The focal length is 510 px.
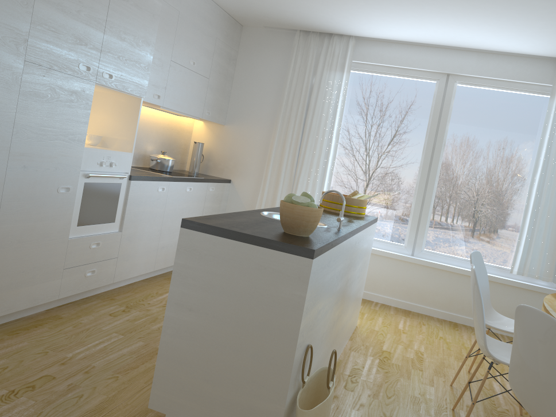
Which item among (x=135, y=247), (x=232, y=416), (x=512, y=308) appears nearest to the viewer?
(x=232, y=416)

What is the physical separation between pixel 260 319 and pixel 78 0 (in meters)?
2.20

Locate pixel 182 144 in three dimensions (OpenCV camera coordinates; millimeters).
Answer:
(-1094, -727, 5766)

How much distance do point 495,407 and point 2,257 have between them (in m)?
3.09

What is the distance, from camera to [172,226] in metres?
4.71

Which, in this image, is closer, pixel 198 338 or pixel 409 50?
pixel 198 338

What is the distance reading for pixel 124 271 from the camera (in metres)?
4.10

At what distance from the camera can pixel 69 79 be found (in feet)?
9.99

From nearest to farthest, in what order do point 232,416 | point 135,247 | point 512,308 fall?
point 232,416 < point 135,247 < point 512,308

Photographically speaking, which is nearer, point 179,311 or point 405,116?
point 179,311

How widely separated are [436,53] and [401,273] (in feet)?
7.51

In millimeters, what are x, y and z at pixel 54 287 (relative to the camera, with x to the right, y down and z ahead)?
(-1457, 514, 3345)

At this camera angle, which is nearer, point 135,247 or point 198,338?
point 198,338

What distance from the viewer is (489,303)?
12.2ft

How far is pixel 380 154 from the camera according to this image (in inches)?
213

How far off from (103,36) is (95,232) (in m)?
1.36

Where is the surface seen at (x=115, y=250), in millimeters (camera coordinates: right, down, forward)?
(-1245, 318, 3907)

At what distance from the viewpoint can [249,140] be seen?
573 centimetres

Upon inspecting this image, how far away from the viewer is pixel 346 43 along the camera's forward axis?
534 centimetres

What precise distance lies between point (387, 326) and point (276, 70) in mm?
2964

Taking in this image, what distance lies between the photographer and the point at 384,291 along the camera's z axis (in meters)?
5.36

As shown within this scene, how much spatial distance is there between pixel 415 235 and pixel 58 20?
3917 millimetres

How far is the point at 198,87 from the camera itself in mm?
5029
